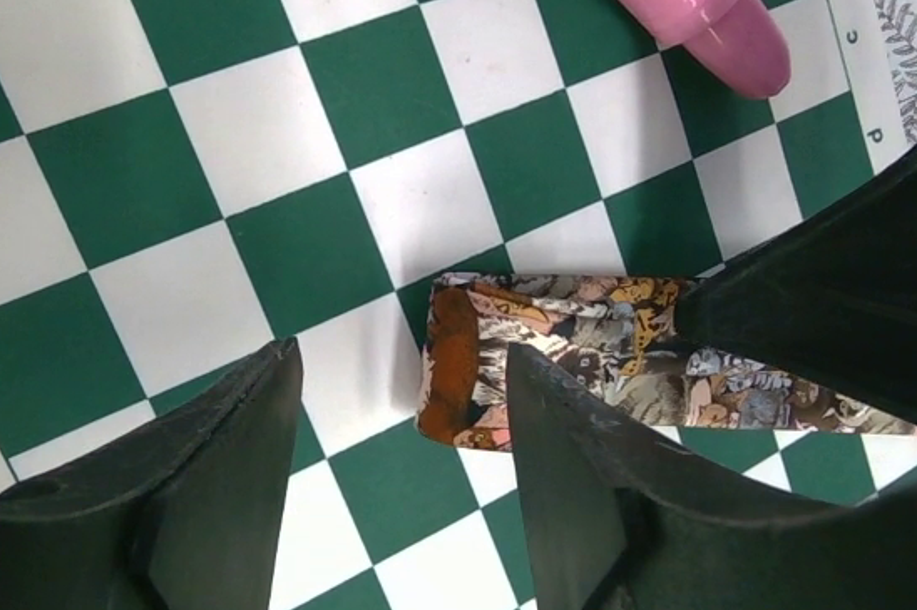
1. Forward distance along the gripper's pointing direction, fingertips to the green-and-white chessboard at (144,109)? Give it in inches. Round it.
roughly 3 inches
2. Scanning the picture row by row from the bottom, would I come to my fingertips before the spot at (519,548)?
no
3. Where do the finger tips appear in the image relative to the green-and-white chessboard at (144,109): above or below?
below
